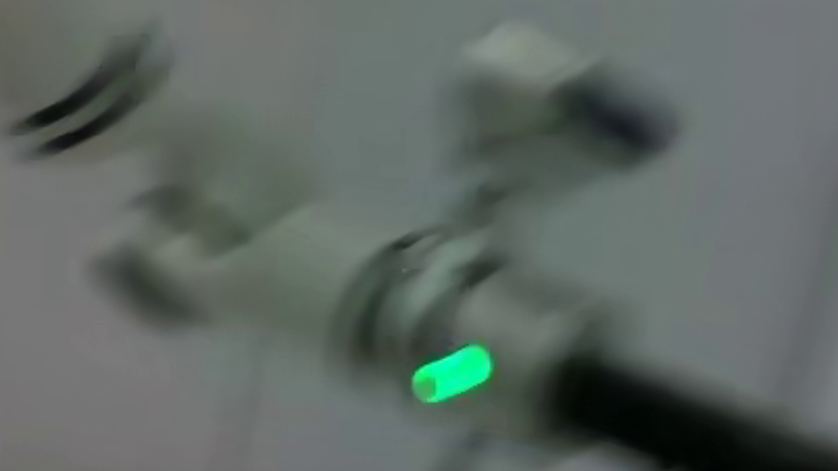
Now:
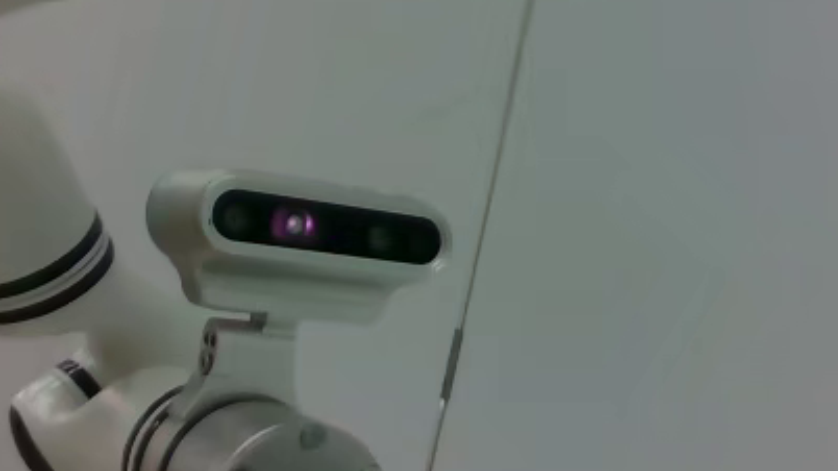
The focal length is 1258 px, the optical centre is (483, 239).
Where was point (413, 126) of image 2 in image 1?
[256, 3]
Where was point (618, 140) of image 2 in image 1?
[458, 15]
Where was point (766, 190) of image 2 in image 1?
[601, 61]
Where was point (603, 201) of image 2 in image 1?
[446, 74]
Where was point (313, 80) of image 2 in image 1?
out of view
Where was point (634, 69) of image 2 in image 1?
out of view
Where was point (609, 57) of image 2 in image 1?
out of view
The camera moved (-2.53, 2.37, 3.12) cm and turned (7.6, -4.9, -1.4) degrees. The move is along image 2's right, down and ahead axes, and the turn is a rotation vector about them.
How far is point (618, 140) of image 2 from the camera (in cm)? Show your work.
Match in image 1: (458, 15)
Lens distortion: small
With the camera's turn undone = (458, 15) rotated by (-7.6, 4.9, 1.4) degrees = (569, 185)
Shift in x = 569 - 618 = -49 px
Pixels from centre = 569 - 483 = 86 px
Depth = (focal length * move right - pixels from centre * move ahead) / shift = (1258 * (-2.53) - 86 * 3.12) / (-49) = (-3182.74 - 268.32) / (-49) = -3451.06 / (-49) = 70.4 cm
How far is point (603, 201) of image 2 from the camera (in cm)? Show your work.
Match in image 1: (446, 74)
Lens distortion: small
With the camera's turn undone = (446, 74) rotated by (-7.6, 4.9, 1.4) degrees = (556, 242)
Shift in x = 556 - 603 = -47 px
Pixels from centre = 556 - 483 = 73 px
Depth = (focal length * move right - pixels from centre * move ahead) / shift = (1258 * (-2.53) - 73 * 3.12) / (-47) = (-3182.74 - 227.76) / (-47) = -3410.5 / (-47) = 72.6 cm
